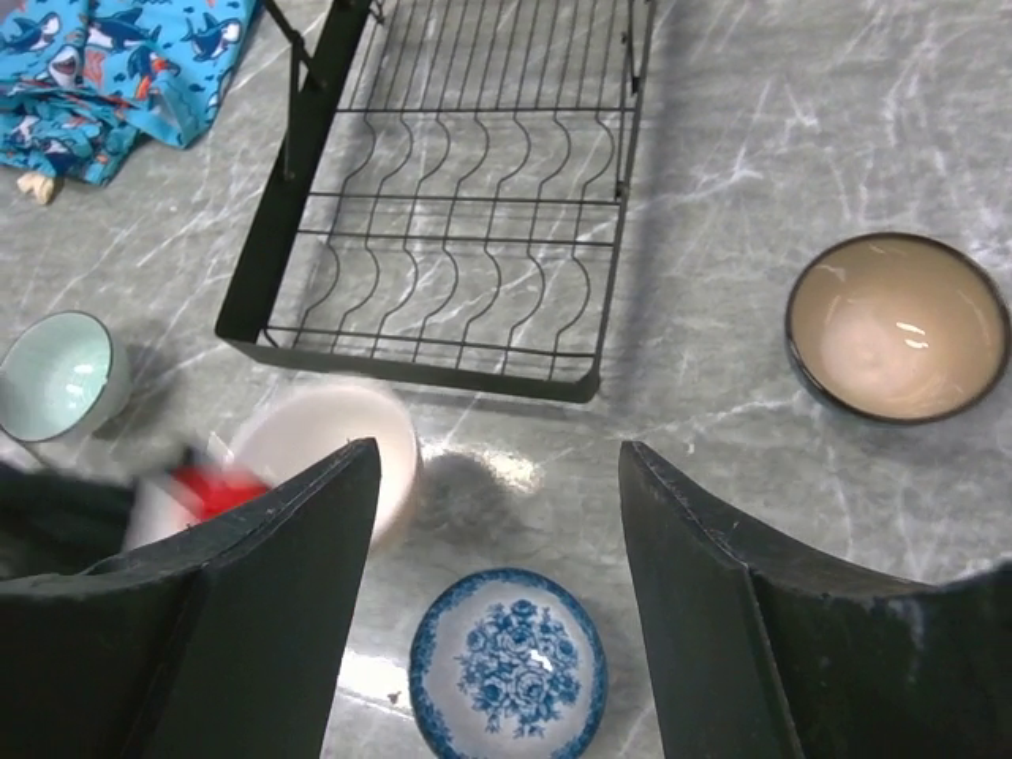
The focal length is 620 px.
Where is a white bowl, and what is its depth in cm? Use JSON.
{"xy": [65, 372], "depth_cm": 53.3}
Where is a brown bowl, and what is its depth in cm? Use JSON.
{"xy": [897, 323], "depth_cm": 41.2}
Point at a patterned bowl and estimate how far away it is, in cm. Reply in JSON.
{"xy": [508, 679], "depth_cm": 40.3}
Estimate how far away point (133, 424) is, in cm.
53.9
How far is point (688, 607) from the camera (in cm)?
8.7
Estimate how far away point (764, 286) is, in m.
0.461
